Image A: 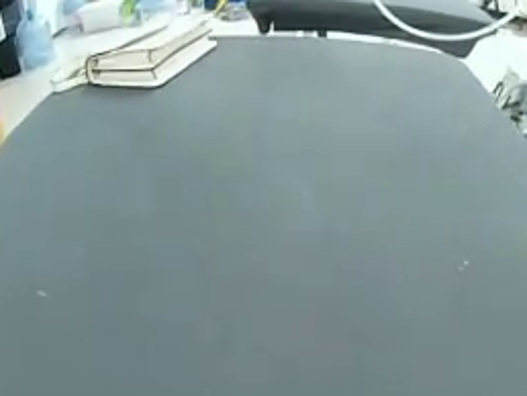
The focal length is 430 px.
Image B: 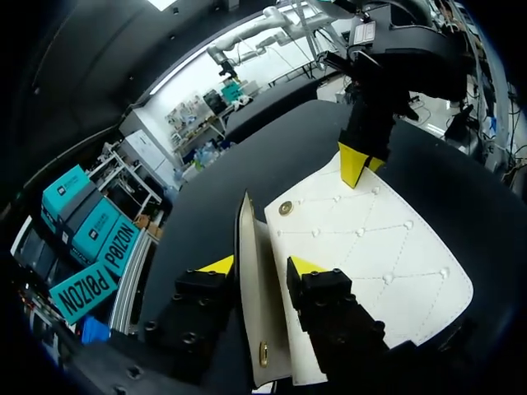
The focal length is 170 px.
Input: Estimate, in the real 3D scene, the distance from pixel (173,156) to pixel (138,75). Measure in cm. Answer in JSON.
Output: {"estimate_cm": 275.5}
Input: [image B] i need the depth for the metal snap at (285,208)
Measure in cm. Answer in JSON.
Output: {"estimate_cm": 19.2}
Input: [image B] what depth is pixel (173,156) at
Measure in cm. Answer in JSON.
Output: {"estimate_cm": 430.9}
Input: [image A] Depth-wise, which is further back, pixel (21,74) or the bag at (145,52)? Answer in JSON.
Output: {"estimate": "pixel (21,74)"}
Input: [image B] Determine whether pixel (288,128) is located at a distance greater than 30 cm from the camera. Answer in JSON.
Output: {"estimate": true}
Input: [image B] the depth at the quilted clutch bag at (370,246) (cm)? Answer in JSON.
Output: {"estimate_cm": 10.7}
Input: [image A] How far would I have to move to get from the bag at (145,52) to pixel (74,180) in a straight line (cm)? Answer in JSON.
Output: {"estimate_cm": 25.6}
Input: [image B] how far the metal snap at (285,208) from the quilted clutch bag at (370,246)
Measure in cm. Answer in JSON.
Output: {"estimate_cm": 10.3}
